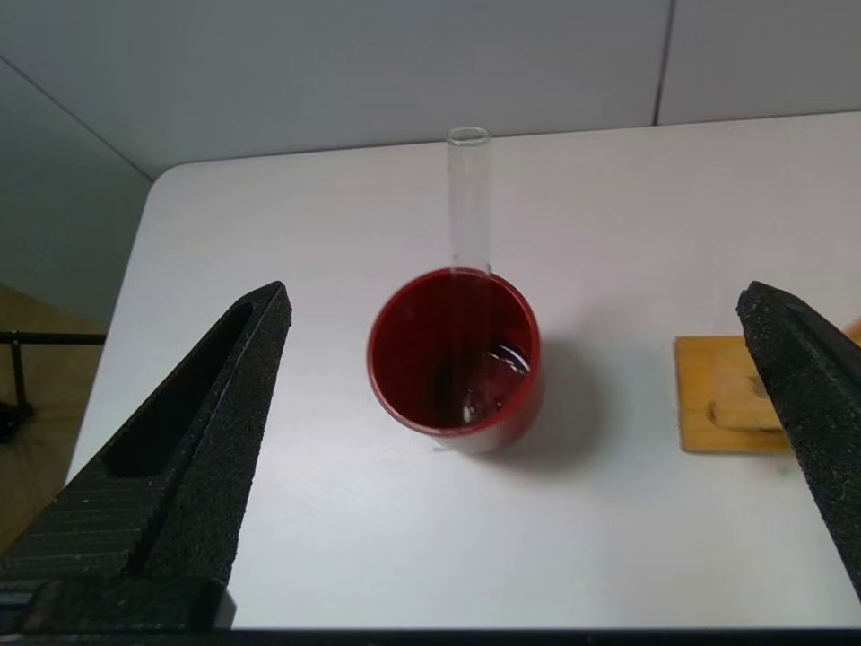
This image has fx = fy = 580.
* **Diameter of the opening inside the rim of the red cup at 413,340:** 7.7 cm
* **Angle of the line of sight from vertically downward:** 26 degrees
